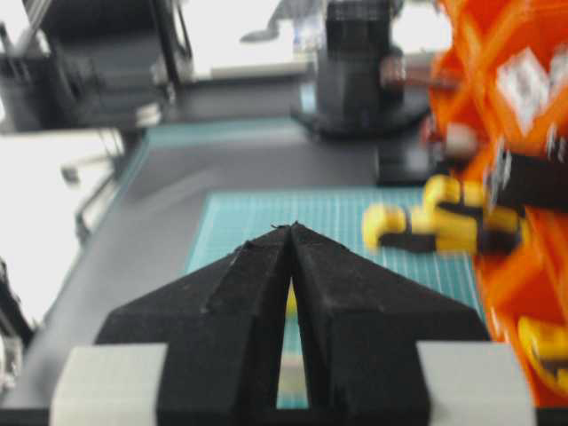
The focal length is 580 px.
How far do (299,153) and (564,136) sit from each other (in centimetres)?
50.3

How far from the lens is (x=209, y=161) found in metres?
0.73

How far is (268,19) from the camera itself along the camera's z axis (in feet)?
4.08

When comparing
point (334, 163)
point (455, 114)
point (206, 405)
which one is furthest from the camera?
point (334, 163)

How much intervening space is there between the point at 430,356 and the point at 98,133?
0.81m

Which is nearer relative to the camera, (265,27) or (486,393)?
(486,393)

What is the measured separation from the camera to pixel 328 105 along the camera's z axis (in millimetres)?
775

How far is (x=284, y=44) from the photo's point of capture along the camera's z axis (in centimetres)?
113.5

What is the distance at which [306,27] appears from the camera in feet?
3.89

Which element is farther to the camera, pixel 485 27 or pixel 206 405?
pixel 485 27

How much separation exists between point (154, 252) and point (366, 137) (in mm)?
314

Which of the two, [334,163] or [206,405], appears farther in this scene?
[334,163]

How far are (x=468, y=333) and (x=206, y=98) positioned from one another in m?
0.85

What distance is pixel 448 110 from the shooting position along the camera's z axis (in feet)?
1.56

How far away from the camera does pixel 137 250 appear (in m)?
0.60

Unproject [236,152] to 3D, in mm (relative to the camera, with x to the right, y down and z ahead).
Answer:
(-57, -88, 740)

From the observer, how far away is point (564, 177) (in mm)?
203

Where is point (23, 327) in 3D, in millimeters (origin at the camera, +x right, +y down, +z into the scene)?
(-228, 94, 512)

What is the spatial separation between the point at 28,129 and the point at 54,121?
3.6 centimetres

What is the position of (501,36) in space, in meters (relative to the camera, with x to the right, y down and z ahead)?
(0.122, -0.101, 0.317)

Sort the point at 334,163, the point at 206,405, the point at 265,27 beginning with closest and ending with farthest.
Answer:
the point at 206,405, the point at 334,163, the point at 265,27

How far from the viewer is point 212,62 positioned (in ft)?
3.60

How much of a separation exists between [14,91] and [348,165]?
0.46m
